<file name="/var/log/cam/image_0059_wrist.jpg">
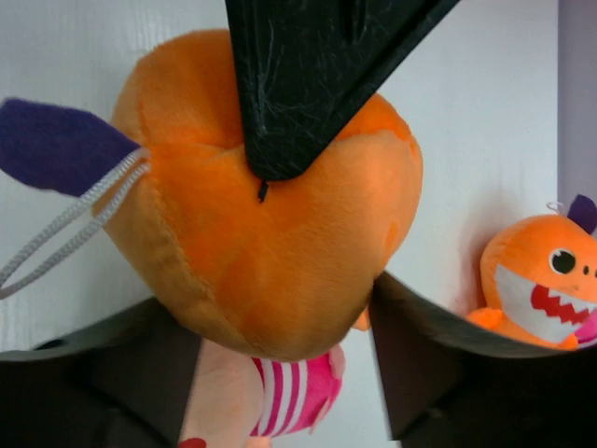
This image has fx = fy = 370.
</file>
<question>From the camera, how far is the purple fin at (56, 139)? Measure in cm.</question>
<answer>7.8</answer>
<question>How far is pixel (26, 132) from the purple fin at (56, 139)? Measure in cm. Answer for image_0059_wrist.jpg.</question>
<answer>0.5</answer>
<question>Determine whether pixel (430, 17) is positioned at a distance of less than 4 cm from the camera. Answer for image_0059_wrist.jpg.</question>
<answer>No</answer>
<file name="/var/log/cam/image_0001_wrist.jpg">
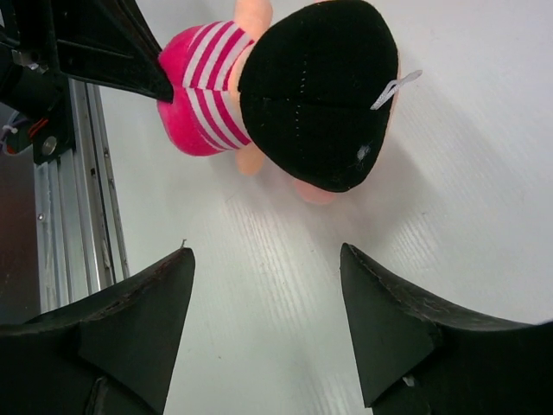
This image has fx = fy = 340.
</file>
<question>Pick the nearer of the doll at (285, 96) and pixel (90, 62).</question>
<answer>doll at (285, 96)</answer>
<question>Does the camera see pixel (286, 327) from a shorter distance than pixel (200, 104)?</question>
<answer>No</answer>
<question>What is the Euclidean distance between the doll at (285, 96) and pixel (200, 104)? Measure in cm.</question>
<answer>7.2</answer>
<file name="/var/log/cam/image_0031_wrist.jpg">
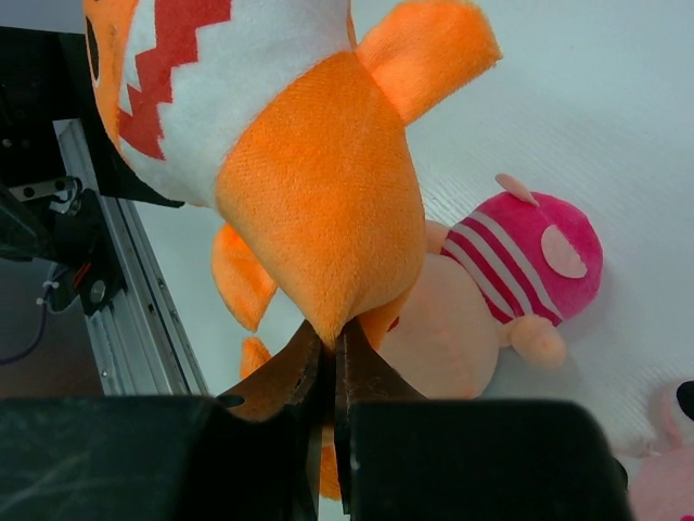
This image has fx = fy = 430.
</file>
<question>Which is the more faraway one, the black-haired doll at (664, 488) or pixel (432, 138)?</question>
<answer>pixel (432, 138)</answer>
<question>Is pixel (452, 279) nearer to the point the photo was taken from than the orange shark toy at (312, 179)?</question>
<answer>No</answer>
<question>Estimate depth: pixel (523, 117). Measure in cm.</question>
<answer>32.5</answer>
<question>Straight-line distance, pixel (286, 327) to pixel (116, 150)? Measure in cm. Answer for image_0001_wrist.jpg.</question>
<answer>31.2</answer>
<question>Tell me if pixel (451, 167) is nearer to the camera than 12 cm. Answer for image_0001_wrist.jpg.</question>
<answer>No</answer>
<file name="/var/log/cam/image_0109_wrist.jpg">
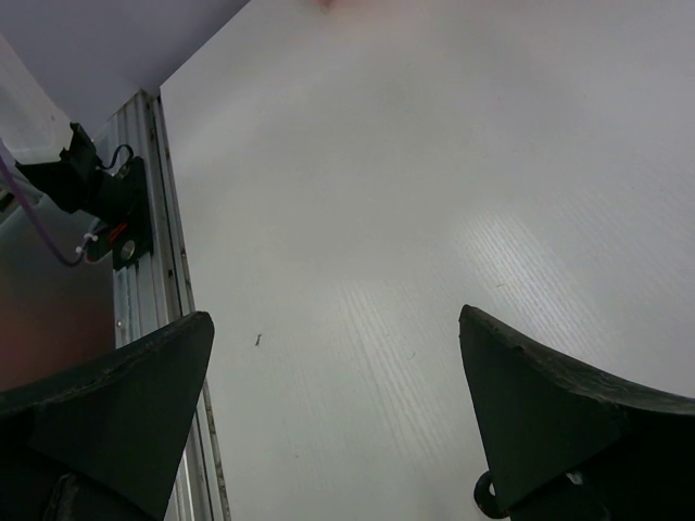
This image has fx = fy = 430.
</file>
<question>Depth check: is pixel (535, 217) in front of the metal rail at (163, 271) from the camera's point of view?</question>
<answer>Yes</answer>
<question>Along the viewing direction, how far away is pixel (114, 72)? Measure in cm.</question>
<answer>74.3</answer>
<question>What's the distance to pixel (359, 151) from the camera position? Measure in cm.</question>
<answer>44.1</answer>
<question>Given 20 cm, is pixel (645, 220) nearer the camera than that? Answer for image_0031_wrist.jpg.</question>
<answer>No</answer>
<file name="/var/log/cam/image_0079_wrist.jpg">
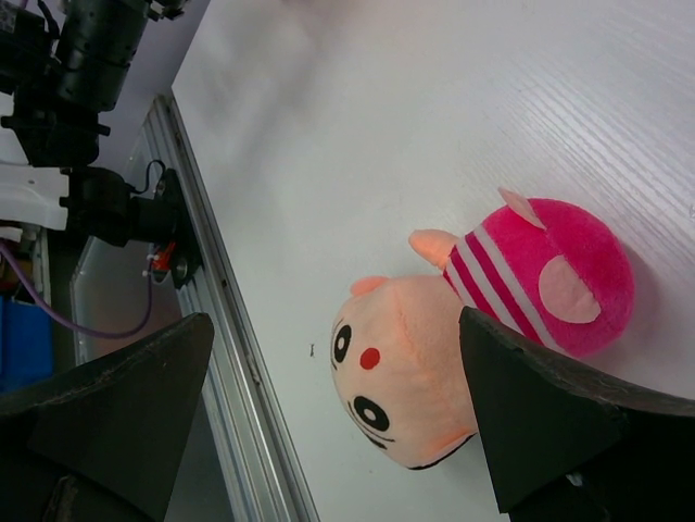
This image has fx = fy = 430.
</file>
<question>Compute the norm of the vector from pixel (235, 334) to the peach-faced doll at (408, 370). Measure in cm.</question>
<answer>33.1</answer>
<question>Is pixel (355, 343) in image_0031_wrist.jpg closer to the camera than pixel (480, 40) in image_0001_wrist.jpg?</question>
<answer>Yes</answer>
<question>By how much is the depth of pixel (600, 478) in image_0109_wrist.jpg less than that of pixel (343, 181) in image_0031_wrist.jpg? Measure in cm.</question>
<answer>5.0</answer>
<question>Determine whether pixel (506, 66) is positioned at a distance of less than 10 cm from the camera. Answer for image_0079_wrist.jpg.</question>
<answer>No</answer>
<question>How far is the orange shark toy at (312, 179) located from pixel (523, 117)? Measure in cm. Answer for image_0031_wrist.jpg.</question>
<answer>26.8</answer>
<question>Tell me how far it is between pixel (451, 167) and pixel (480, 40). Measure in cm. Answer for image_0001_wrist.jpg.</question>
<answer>12.2</answer>
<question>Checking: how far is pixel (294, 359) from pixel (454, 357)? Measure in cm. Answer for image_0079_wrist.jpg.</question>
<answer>23.4</answer>
